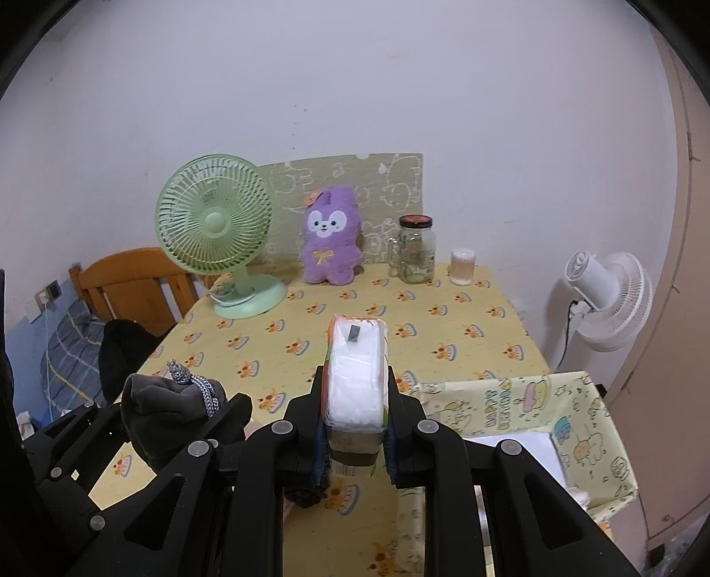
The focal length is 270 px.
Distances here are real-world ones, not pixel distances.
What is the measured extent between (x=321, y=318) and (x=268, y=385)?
174mm

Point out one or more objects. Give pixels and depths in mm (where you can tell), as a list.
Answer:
- patterned fabric bin [577,417]
- tissue pack [356,377]: 94 mm

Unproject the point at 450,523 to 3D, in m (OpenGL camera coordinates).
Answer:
(0.021, -0.046, -0.042)

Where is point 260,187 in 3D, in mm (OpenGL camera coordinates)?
(-152, 196, -403)

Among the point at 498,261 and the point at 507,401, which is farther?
the point at 498,261

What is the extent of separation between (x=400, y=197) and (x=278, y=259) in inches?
13.98

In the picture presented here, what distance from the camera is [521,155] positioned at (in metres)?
0.501

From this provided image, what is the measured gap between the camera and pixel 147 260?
700 mm

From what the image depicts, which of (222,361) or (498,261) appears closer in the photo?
(222,361)

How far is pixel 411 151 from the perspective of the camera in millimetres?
541

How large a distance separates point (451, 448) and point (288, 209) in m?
0.661

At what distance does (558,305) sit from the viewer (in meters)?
0.699

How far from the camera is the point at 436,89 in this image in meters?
0.451

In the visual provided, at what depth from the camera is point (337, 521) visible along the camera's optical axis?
0.200 m

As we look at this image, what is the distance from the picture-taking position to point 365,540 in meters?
0.180

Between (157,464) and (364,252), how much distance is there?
643 mm

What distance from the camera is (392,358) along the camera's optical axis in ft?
1.285

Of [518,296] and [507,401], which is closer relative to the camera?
[507,401]
